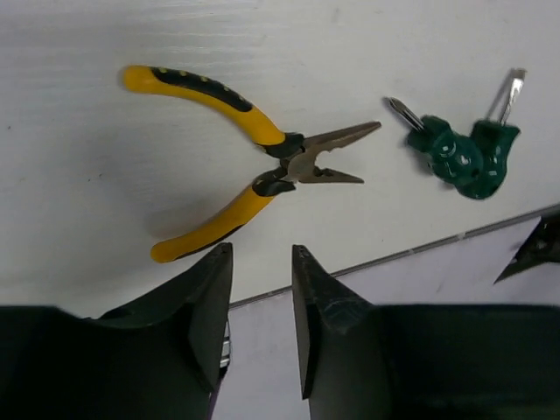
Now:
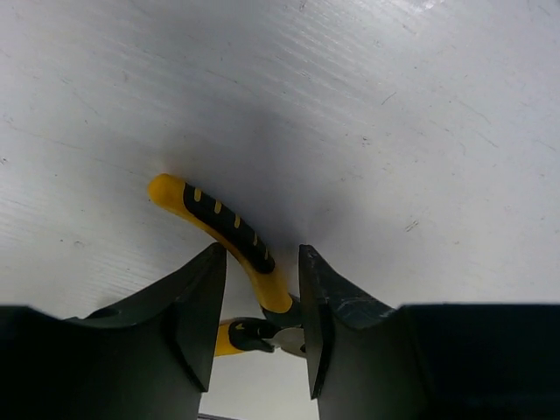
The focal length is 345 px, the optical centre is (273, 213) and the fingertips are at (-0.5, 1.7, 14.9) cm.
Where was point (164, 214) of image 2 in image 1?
[139, 97]
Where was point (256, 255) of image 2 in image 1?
[231, 98]
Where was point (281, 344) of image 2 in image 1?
[297, 177]
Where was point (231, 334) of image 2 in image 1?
[256, 189]
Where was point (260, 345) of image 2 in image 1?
[281, 185]
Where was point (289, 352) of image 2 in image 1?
[305, 182]
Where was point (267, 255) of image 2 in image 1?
[241, 97]
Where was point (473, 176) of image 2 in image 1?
out of view
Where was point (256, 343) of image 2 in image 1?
[277, 185]
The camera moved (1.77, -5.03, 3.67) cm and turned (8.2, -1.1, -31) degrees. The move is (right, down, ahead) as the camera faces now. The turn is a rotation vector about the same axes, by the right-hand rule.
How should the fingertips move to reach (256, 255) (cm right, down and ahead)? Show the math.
Match in image 1: (231, 98)
Lens distortion: small
With the camera's turn undone = (231, 98) rotated by (-8.2, 1.1, 31) degrees = (289, 145)
Parallax in y = 145 - 255 = -110 px
Pixels from centre = 145 - 213 = -68 px
Depth = (focal length × move down - pixels from centre × move ahead) / parallax = (345 × (-5.03) - (-68) × 3.67) / (-110) = (-1735.35 - (-249.56)) / (-110) = -1485.79 / (-110) = 13.5 cm
Right of the camera = (x - centre x) × depth / focal length = (256 - 273) × 13.5 / 345 = -0.7 cm
Down from the camera = (y - centre y) × depth / focal length = (255 - 213) × 13.5 / 345 = 1.6 cm
Offset = (right, down, depth) - fingertips = (-0.7, 1.6, 13.5) - (-0.5, 1.7, 14.9) = (-0.2, -0.1, -1.4) cm
Between the fingers? maybe
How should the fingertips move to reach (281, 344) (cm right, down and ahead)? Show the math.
Match in image 1: (297, 177)
Lens distortion: small
With the camera's turn undone = (297, 177) rotated by (-8.2, 1.1, 31) degrees = (305, 243)
Parallax in y = 243 - 344 = -101 px
Pixels from centre = 243 - 213 = 30 px
Depth = (focal length × move down - pixels from centre × move ahead) / parallax = (345 × (-5.03) - 30 × 3.67) / (-101) = (-1735.35 - 110.1) / (-101) = -1845.45 / (-101) = 18.3 cm
Right of the camera = (x - centre x) × depth / focal length = (281 - 273) × 18.3 / 345 = 0.4 cm
Down from the camera = (y - centre y) × depth / focal length = (344 - 213) × 18.3 / 345 = 6.9 cm
Offset = (right, down, depth) - fingertips = (0.4, 6.9, 18.3) - (-0.5, 1.7, 14.9) = (0.9, 5.2, 3.4) cm
Between the fingers? no
